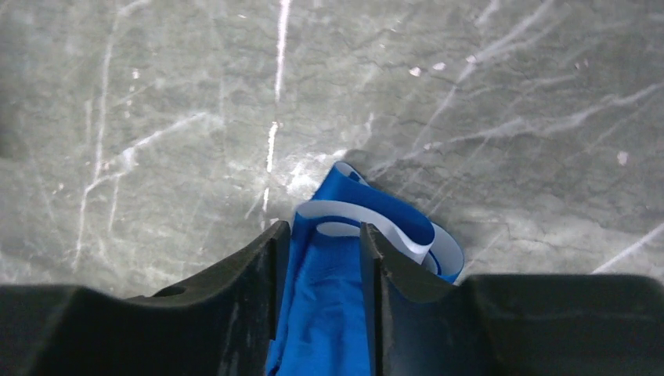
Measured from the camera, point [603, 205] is 0.15 m away.
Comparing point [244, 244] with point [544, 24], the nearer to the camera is point [544, 24].
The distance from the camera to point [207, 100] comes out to 0.20 m.
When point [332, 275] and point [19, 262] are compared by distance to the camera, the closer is point [332, 275].
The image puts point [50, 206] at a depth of 0.30 m.
